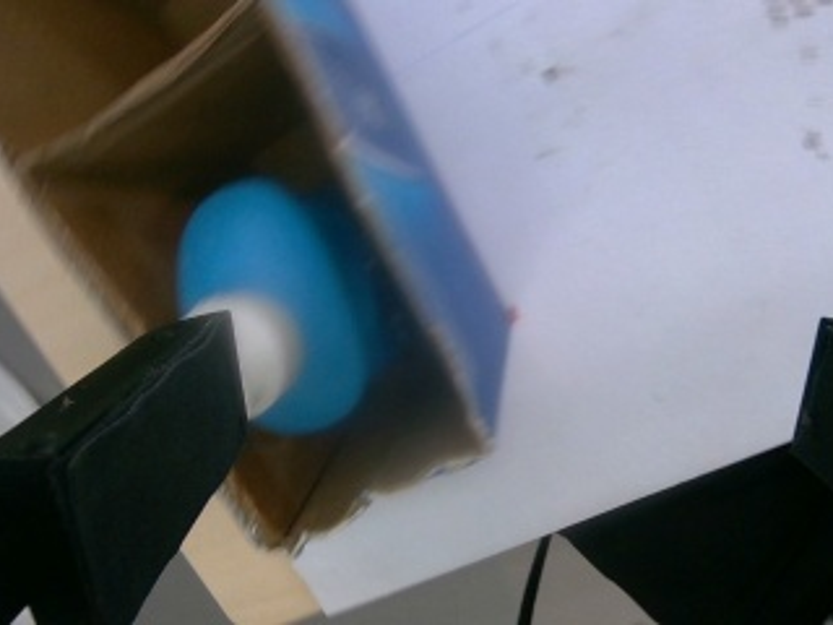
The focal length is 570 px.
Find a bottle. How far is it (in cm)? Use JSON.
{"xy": [277, 259], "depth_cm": 16.9}
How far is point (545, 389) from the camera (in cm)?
34.4
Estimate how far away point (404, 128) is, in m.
0.285
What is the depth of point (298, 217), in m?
0.177
